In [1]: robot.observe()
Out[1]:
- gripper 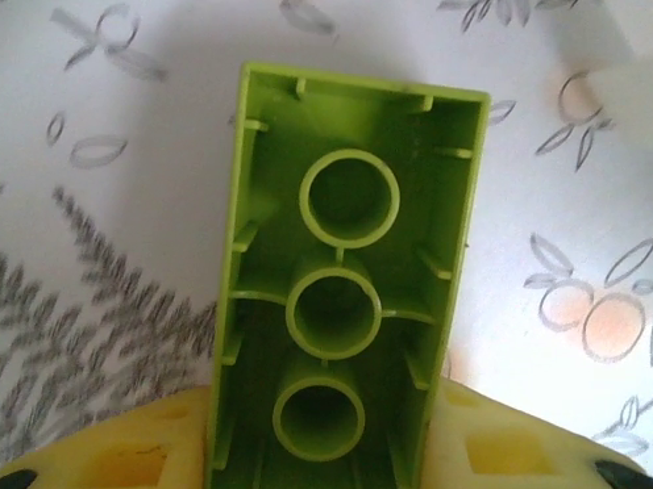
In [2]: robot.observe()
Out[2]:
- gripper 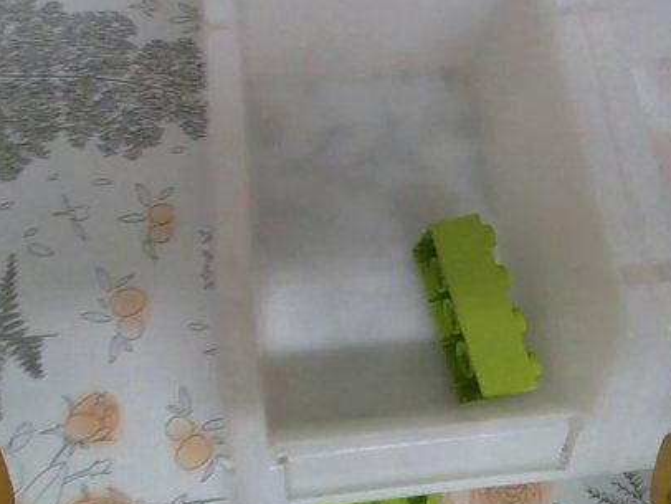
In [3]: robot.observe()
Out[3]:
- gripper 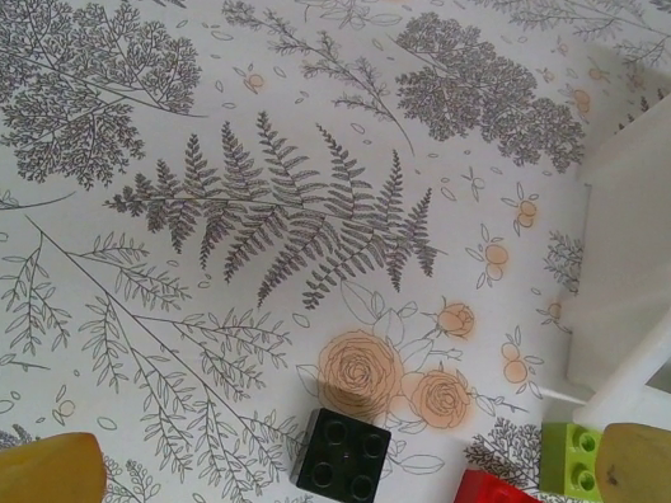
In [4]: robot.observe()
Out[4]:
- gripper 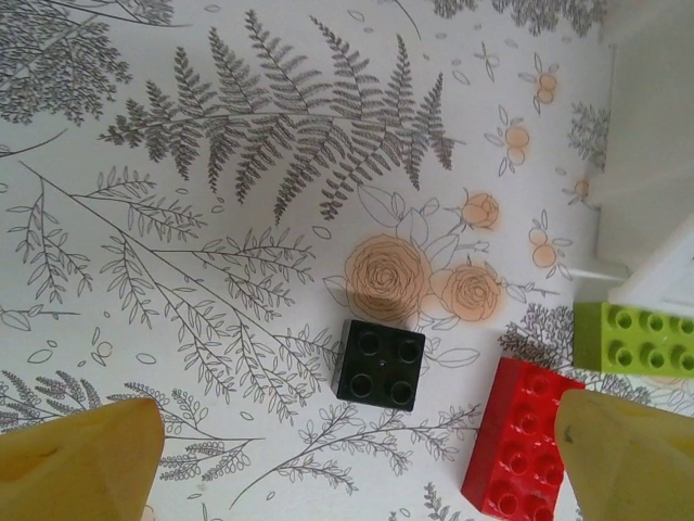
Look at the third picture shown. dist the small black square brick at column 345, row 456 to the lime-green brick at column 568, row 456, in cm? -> 10.3 cm
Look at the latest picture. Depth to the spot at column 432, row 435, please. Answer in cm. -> 18.7 cm
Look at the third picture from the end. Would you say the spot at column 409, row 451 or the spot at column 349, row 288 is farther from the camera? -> The spot at column 349, row 288
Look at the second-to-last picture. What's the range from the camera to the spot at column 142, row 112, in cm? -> 24.5 cm
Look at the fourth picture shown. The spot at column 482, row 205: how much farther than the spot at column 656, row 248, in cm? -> 3.6 cm
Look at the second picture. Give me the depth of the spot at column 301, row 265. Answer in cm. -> 25.3 cm
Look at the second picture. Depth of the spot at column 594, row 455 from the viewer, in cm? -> 20.8 cm
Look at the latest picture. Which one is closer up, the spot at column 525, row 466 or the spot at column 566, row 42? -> The spot at column 525, row 466
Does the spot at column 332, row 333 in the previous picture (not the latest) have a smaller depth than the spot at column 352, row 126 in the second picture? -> Yep
